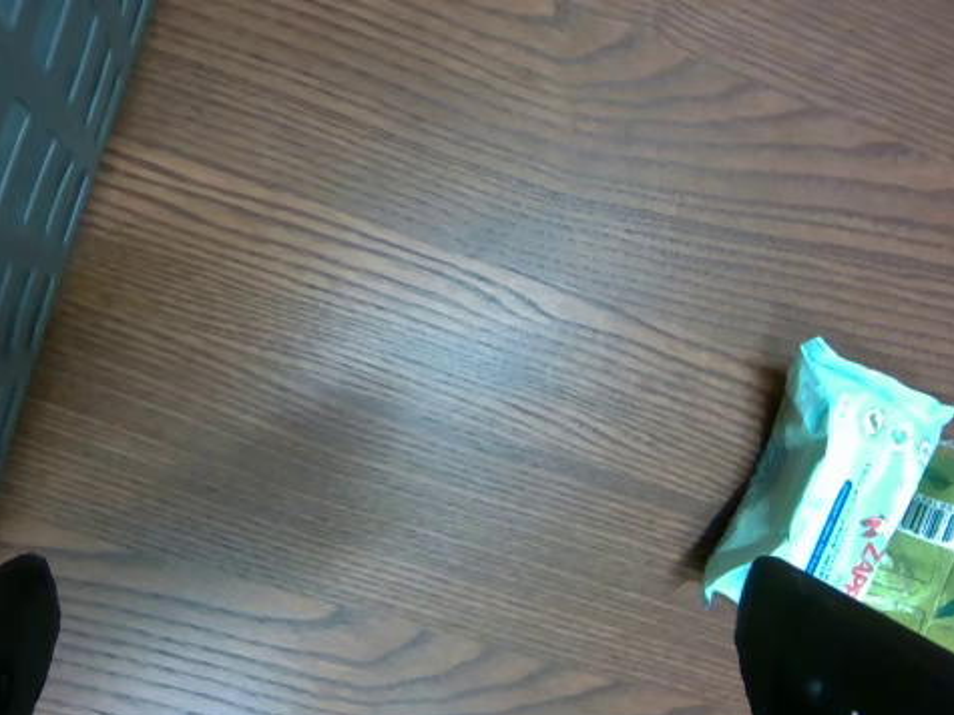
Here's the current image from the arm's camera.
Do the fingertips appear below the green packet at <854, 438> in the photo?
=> Yes.
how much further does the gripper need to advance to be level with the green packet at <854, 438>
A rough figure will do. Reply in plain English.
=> Along the tool axis, the green packet at <854, 438> sits beyond the tool tip by 6in.
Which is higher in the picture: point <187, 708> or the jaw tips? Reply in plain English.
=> In the picture, the jaw tips appear higher than point <187, 708>.
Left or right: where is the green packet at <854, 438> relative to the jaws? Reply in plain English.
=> The green packet at <854, 438> lies to the gripper's right.
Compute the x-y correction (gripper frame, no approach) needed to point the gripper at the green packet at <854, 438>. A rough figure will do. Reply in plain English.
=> The sideways and vertical offset from the gripper's axis to the green packet at <854, 438> is 8in right and 3in down.
